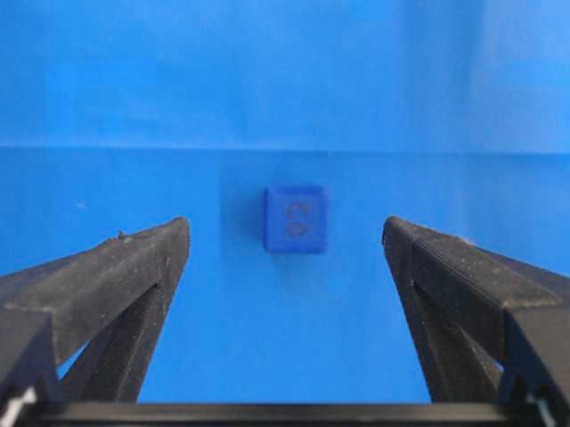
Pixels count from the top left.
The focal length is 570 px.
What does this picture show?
A small blue block with a curvy mark on its face sits on a lighter blue surface, between two dark gripper fingers.
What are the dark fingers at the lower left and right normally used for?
Gripping and picking up objects.
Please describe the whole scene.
A bright blue surface with faint crease lines fills the background. A small, darker blue block with a curvy mark rests near the middle. Two dark gripper fingers reach in from the lower left and lower right, on either side of it.
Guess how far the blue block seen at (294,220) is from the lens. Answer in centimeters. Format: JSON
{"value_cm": 33.9}
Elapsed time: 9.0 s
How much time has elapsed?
9.0 seconds
